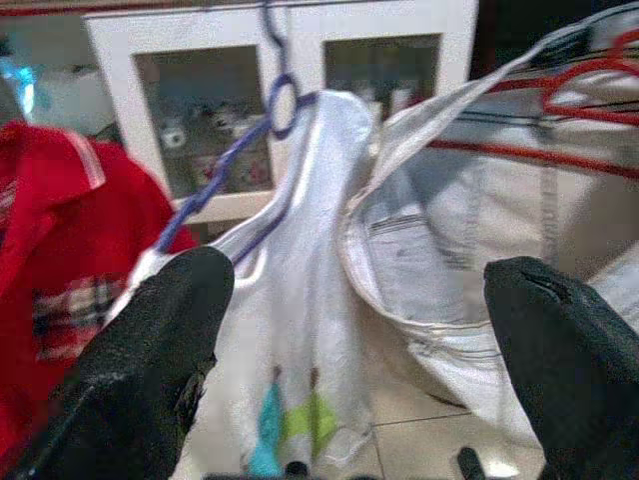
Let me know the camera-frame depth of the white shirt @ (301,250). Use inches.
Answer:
13.4
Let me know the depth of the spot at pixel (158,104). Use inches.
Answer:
33.2
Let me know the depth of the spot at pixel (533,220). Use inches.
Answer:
13.3
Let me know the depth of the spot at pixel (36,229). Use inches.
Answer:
12.6
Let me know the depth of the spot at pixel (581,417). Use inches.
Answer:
2.7
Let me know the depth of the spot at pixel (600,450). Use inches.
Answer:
2.5
